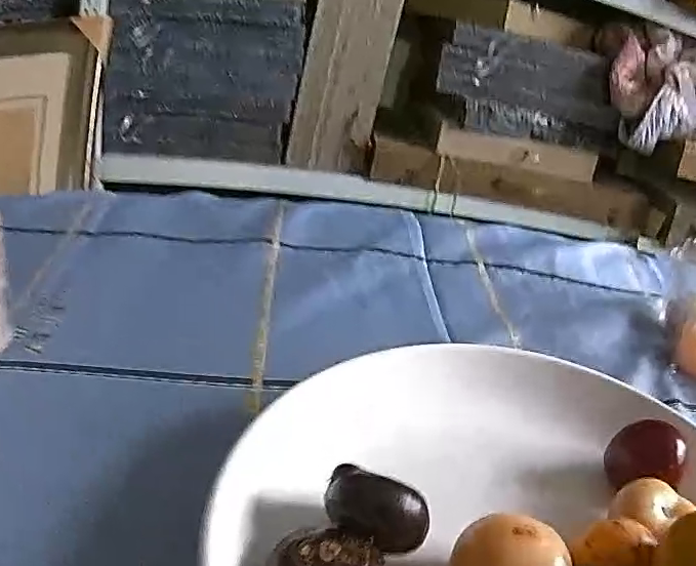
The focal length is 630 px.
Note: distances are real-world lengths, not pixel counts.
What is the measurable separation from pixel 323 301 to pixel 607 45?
1145mm

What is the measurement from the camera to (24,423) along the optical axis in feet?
0.860

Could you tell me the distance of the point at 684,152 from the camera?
1126 mm

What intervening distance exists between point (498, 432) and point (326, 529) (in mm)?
120

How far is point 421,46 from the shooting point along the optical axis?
4.247 feet

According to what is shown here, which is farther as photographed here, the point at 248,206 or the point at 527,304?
the point at 248,206

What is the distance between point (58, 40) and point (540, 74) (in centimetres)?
93.4

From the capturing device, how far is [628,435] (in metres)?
0.258

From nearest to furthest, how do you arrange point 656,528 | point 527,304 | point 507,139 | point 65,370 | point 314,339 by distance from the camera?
1. point 656,528
2. point 65,370
3. point 314,339
4. point 527,304
5. point 507,139

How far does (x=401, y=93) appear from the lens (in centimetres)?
134.6

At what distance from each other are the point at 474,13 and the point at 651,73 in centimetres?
38.1

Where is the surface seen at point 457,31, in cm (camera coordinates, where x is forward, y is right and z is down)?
(116.5, 20.6, -50.5)

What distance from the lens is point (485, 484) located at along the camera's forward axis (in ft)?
0.857

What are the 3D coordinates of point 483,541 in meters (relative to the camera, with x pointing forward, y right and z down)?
(0.191, 0.045, 0.084)

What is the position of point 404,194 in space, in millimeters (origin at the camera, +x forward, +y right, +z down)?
(1282, 113, -183)

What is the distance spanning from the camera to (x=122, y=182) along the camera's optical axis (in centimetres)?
127.1

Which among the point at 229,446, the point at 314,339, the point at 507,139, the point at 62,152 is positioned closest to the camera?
the point at 229,446

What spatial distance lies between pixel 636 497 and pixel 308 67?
1.129 meters

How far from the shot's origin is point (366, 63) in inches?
48.05

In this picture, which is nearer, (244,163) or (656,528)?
(656,528)

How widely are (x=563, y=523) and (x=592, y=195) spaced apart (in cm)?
117.7

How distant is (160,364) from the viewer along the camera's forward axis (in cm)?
31.8

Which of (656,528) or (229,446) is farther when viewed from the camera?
(229,446)
